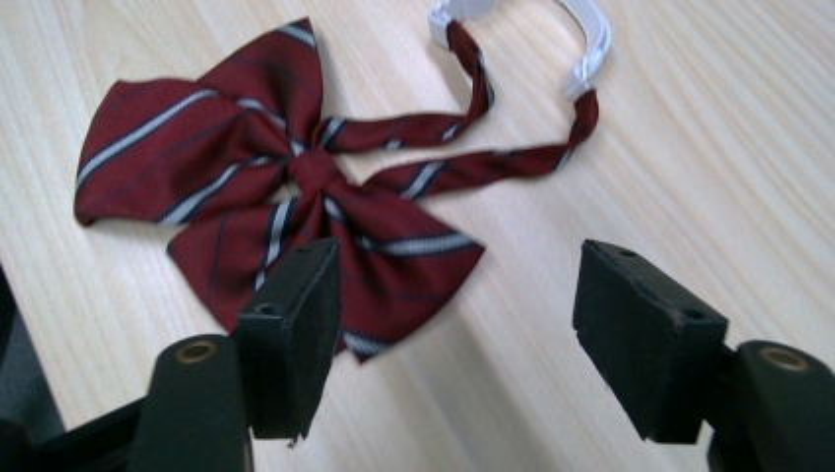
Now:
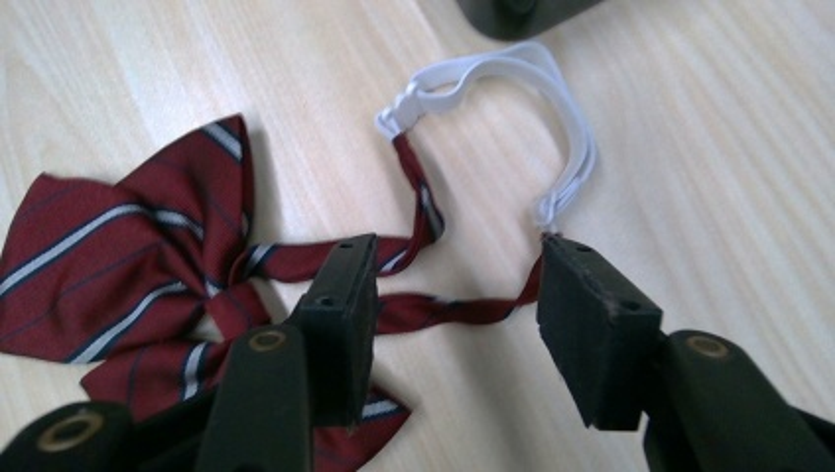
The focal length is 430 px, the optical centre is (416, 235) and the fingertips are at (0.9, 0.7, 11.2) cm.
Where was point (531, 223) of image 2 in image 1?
[562, 97]
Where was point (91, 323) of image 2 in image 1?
[179, 188]
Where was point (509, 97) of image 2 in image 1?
[531, 6]
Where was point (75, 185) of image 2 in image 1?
[153, 85]
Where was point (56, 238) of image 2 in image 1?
[135, 125]
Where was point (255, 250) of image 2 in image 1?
[330, 122]
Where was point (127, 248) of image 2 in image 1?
[206, 127]
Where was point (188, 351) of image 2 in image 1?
[273, 210]
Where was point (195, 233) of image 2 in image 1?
[272, 114]
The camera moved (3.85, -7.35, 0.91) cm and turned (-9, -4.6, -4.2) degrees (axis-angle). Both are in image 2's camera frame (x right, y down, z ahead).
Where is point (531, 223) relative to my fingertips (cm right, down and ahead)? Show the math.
In image 1: (562, 97)
Lens distortion: small
Without the rotation = (562, 97) rotated by (9, 4.6, 4.2) degrees = (626, 26)
Shift in y = 26 − 223 = -197 px
Pixels from centre = 26 − 235 = -209 px
Depth = (focal length × move down − pixels from centre × move ahead) / shift = (430 × (-7.35) − (-209) × 0.91) / (-197) = (-3160.5 − (-190.19)) / (-197) = -2970.31 / (-197) = 15.1 cm
Right of the camera = (x − centre x) × depth / focal length = (531 − 416) × 15.1 / 430 = 4.0 cm
Down from the camera = (y − centre y) × depth / focal length = (223 − 235) × 15.1 / 430 = -0.4 cm
From the fingertips = (right, down, depth) − fingertips = (4.0, -0.4, 15.1) − (0.9, 0.7, 11.2) = (3.1, -1.1, 3.9) cm
Would closing now pinch that exact spot? no
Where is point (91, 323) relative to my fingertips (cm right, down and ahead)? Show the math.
In image 1: (179, 188)
Lens distortion: small
Without the rotation = (179, 188) rotated by (9, 4.6, 4.2) degrees = (222, 105)
Shift in y = 105 − 323 = -218 px
Pixels from centre = 105 − 235 = -130 px
Depth = (focal length × move down − pixels from centre × move ahead) / shift = (430 × (-7.35) − (-130) × 0.91) / (-218) = (-3160.5 − (-118.3)) / (-218) = -3042.2 / (-218) = 14.0 cm
Right of the camera ≈ -10.8 cm
Down from the camera ≈ 2.9 cm
From the fingertips = (right, down, depth) − fingertips = (-10.8, 2.9, 14.0) − (0.9, 0.7, 11.2) = (-11.7, 2.2, 2.8) cm
Would closing now pinch that exact spot? no
